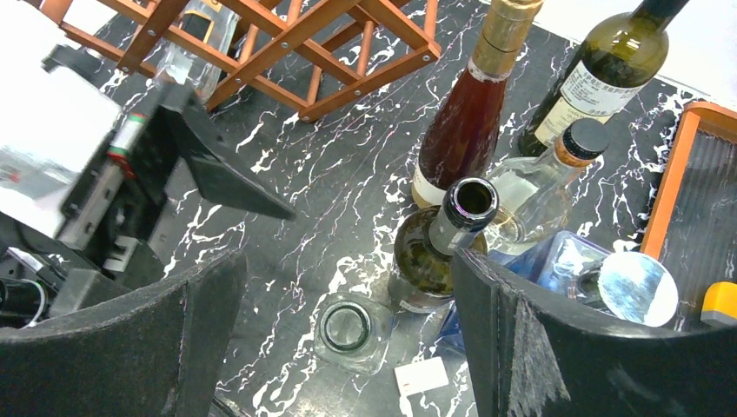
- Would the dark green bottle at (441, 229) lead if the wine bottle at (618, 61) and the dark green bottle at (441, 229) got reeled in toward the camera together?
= yes
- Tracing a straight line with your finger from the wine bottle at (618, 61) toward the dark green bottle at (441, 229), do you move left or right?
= left
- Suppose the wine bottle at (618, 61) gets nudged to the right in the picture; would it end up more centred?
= no
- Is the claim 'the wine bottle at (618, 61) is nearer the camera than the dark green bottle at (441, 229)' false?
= yes
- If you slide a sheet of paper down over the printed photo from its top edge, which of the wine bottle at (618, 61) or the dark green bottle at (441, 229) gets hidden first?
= the wine bottle
